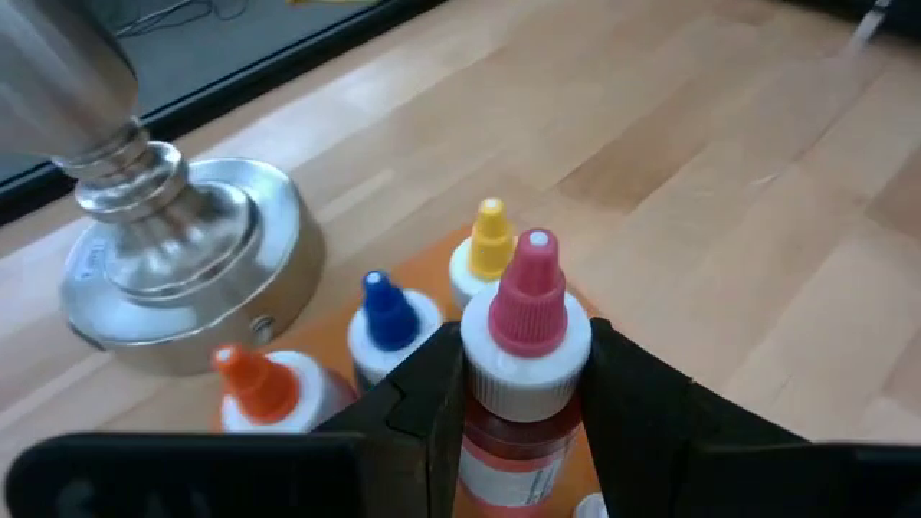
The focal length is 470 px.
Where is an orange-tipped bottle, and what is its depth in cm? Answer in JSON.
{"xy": [285, 394], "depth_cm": 11.5}
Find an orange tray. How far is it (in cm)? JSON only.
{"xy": [318, 338], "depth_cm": 24.2}
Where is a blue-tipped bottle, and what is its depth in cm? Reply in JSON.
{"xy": [397, 318], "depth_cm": 12.1}
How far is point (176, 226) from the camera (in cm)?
21.7
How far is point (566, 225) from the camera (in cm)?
28.2
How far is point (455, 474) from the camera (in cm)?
8.8
